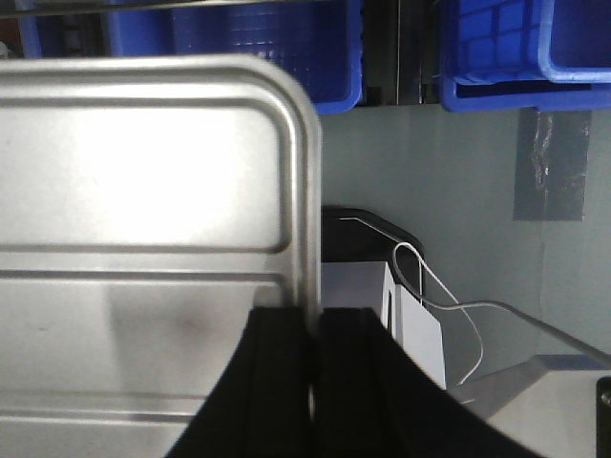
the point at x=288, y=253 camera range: 13.4 centimeters
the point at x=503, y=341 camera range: 111.1 centimeters
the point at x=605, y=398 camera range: 33.8 centimeters
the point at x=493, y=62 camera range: 54.7 centimeters
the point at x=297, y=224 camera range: 13.2 centimeters
